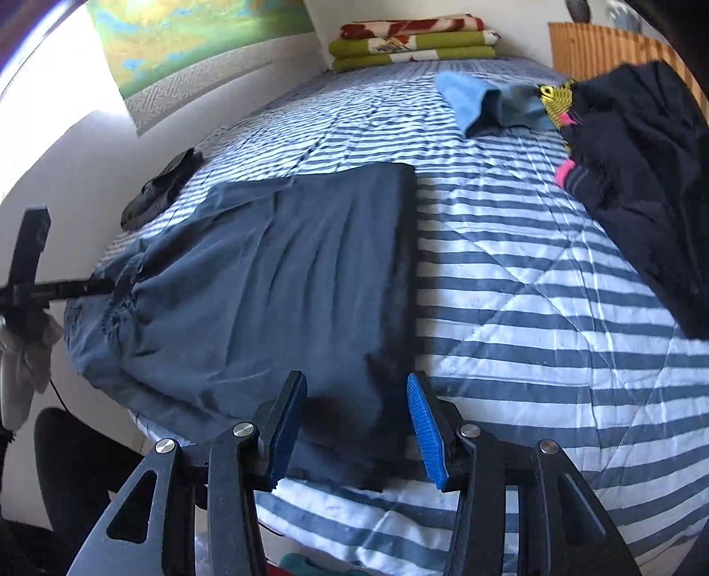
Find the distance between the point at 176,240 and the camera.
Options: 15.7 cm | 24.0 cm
24.0 cm
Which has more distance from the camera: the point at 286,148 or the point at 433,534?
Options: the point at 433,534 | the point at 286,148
the point at 286,148
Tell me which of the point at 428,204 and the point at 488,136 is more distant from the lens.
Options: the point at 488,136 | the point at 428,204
the point at 488,136
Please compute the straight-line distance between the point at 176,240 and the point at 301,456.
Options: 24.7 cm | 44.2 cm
24.7 cm
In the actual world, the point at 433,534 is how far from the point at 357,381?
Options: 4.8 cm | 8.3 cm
8.3 cm
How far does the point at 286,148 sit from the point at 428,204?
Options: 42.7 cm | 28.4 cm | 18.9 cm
28.4 cm
